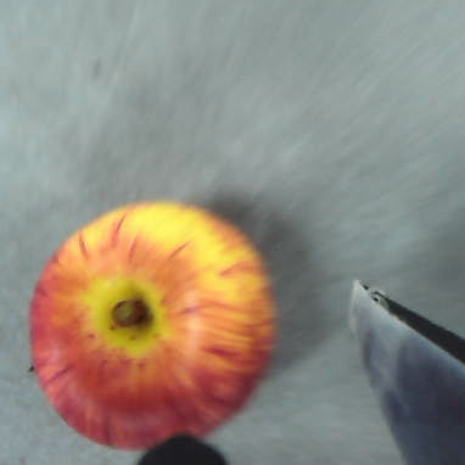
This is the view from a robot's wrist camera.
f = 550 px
1. Report the distance the apple at <151, 321> lies ahead of the fingertips along the gripper's heading.
0.6cm
2. to point at the apple at <151, 321> how must the gripper move in left right and up down
Left by 0.6cm, down by 1.1cm
